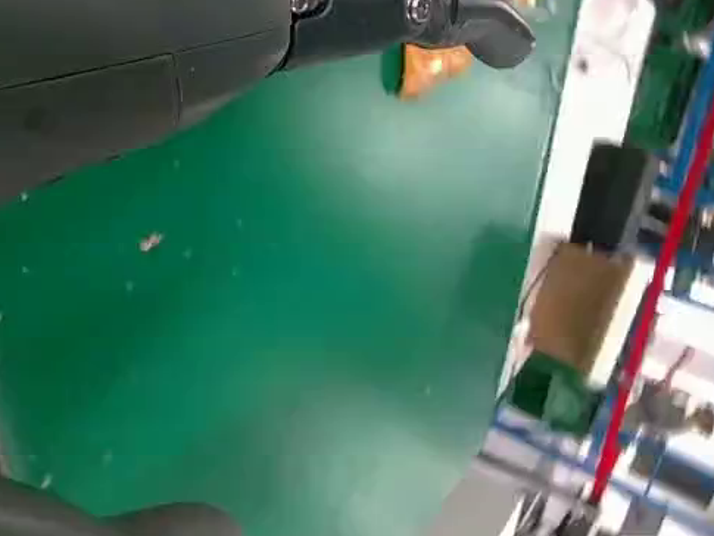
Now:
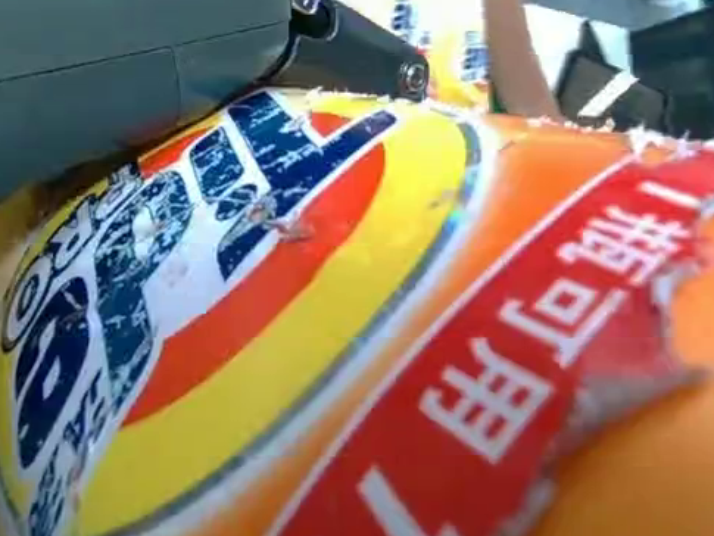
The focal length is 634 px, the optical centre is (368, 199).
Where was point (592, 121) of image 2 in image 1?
out of view
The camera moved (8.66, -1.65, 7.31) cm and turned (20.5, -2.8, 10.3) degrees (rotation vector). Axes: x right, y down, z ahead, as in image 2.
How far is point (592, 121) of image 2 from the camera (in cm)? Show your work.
Same point in image 1: out of view, so can't triangulate
Depth ≈ 83.0 cm
